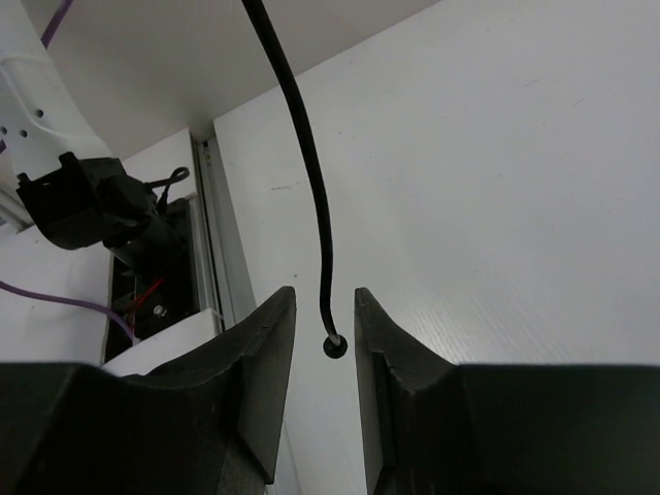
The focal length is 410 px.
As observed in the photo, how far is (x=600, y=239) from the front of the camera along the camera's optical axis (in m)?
0.305

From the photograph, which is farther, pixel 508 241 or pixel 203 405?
pixel 508 241

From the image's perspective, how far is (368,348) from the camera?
0.088m

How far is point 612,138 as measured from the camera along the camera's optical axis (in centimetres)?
36.2

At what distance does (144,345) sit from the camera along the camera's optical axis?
0.388 metres

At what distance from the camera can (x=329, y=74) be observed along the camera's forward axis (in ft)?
2.052

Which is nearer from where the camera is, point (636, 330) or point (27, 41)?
point (636, 330)

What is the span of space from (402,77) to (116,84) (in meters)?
0.416

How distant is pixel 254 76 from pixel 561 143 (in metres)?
0.468

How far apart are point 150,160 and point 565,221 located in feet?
1.917

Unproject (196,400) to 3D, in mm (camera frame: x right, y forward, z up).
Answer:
(-18, 51, -20)

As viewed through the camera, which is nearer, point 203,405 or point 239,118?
point 203,405

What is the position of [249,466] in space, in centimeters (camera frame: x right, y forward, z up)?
(-1.8, 7.8, -4.3)

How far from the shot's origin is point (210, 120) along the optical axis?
2.187 feet

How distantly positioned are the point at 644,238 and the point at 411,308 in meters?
0.177

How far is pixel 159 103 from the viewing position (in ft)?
2.051

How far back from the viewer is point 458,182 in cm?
39.4

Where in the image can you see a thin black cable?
(304,134)
